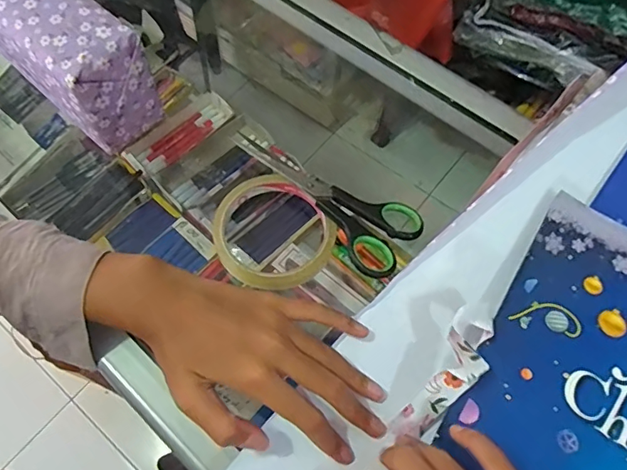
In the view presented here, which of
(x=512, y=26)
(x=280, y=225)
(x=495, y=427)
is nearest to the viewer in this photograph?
(x=495, y=427)

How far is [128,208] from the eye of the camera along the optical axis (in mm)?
573

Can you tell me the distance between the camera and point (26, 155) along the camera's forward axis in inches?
22.69

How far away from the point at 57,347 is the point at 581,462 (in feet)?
1.08

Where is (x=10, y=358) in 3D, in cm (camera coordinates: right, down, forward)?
(-56.7, 23.2, 85.9)

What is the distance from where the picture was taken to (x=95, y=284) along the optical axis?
289 millimetres

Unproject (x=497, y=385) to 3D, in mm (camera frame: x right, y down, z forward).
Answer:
(113, 93, 307)

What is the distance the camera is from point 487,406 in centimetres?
30.2

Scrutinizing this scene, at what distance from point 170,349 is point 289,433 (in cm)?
8.9

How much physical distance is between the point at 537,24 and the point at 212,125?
2.521ft

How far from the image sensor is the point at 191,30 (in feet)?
4.94

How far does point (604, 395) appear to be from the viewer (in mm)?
311

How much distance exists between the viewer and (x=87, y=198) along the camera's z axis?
580 mm

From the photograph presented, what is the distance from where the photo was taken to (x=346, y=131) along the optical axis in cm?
175.6

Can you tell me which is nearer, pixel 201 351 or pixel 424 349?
pixel 201 351

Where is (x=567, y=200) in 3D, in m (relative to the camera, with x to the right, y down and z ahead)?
(0.185, -0.025, 0.370)

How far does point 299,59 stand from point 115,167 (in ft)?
3.38

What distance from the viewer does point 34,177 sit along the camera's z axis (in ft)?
1.92

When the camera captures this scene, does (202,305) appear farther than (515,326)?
No

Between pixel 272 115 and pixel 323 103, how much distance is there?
0.23m

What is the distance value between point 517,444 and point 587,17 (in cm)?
97.2

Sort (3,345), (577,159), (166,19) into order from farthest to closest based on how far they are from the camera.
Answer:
(166,19) > (3,345) > (577,159)

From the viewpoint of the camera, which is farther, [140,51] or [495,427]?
[140,51]
